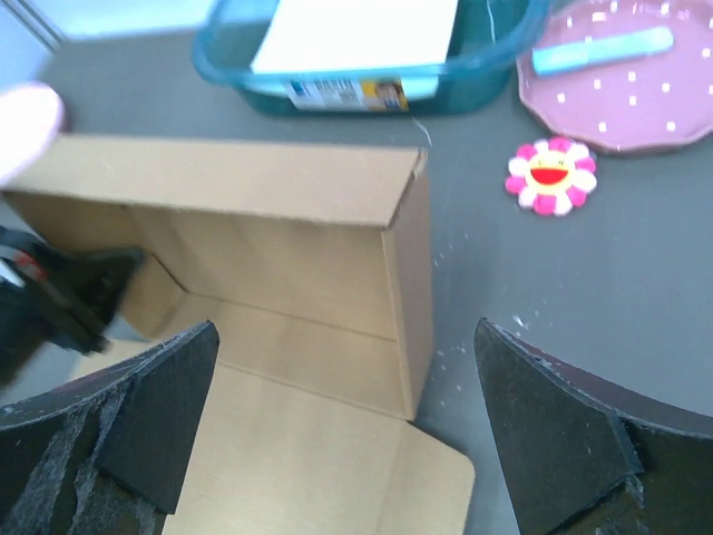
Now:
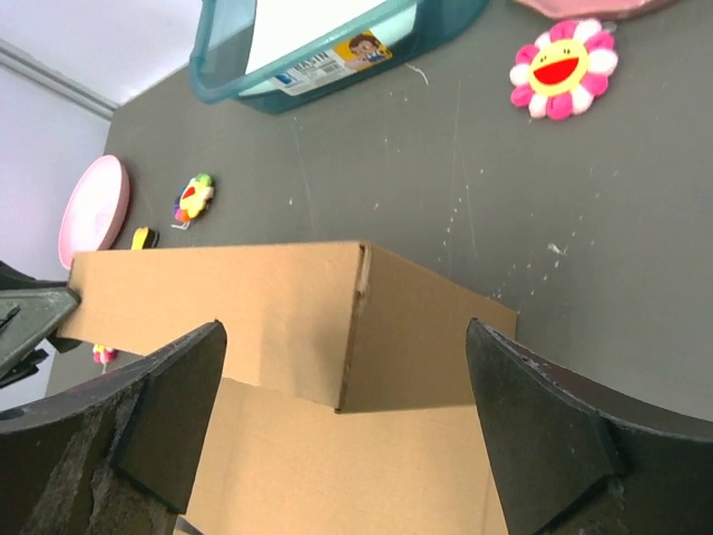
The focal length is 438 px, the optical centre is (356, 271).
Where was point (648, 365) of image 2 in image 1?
hidden
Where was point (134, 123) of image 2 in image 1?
[86, 64]
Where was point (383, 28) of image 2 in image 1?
[410, 84]
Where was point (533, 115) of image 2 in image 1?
[521, 204]
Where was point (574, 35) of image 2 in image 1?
[567, 151]
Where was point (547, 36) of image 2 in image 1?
[546, 144]
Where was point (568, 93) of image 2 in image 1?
[554, 196]
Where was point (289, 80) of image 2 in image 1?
[303, 94]
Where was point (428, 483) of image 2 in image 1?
[362, 514]
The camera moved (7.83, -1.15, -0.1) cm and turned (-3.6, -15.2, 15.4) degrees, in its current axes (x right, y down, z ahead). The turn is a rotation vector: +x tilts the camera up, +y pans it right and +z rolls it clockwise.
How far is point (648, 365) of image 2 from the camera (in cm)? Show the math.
Same point in image 1: hidden, so can't triangulate
Depth by eye ≈ 24.7 cm
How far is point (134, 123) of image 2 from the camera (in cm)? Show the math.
Same point in image 1: (86, 64)
Lens distortion: small
Without the rotation = (86, 64) rotated by (3.6, 15.2, -15.4) degrees = (179, 116)
Disparity in x = 179 - 134 = 45 px
Pixels from centre = 179 - 356 = -177 px
Depth = (focal length · move right - pixels from centre · move ahead) / disparity = (438 · 7.83 - (-177) · (-0.1)) / 45 = (3429.54 - 17.7) / 45 = 3411.84 / 45 = 75.8 cm
